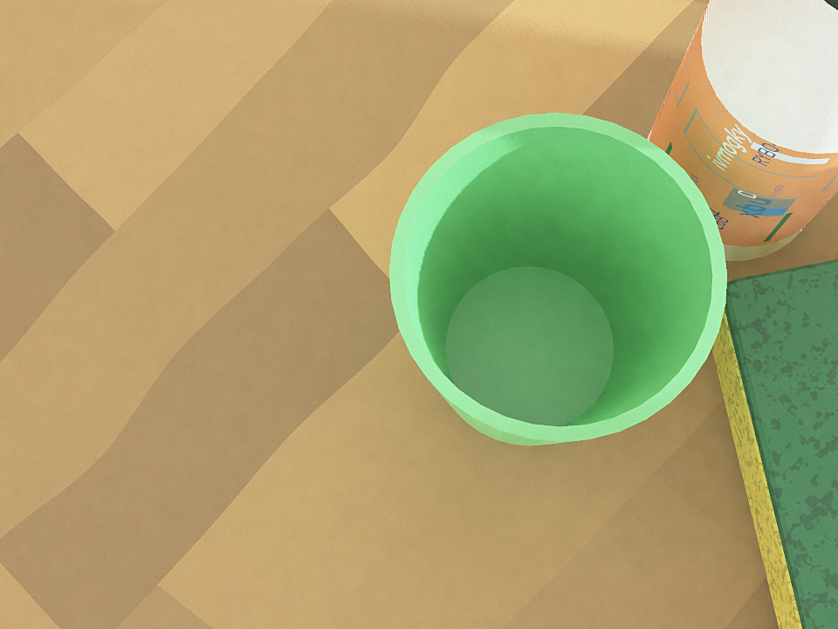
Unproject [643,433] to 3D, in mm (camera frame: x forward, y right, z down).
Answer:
(409, 57, 30)

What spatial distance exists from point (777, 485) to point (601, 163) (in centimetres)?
8.8

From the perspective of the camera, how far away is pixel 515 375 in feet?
1.338

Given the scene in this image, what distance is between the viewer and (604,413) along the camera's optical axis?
0.364 metres

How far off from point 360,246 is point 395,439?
0.167ft

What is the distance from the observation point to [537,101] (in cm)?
42.8

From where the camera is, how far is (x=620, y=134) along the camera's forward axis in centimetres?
33.9

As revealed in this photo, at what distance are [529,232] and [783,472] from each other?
82 millimetres

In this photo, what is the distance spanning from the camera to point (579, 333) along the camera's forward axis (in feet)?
1.346

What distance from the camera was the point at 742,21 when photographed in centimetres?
31.3

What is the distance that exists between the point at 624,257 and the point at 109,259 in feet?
0.435

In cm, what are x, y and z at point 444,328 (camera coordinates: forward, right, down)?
(40.5, 0.6, 0.3)

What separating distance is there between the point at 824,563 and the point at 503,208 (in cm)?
11.0

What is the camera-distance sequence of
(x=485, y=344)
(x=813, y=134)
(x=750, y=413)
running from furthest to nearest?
1. (x=485, y=344)
2. (x=750, y=413)
3. (x=813, y=134)

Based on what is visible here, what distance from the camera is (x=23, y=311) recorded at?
0.414 meters

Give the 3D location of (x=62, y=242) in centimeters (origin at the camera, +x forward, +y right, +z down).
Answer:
(41.8, -9.2, -1.9)

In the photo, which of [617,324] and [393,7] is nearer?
[617,324]

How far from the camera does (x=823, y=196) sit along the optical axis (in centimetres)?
37.0

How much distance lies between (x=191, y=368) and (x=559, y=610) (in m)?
0.110

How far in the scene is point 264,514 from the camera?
0.404 metres

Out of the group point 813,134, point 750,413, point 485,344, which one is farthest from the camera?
point 485,344
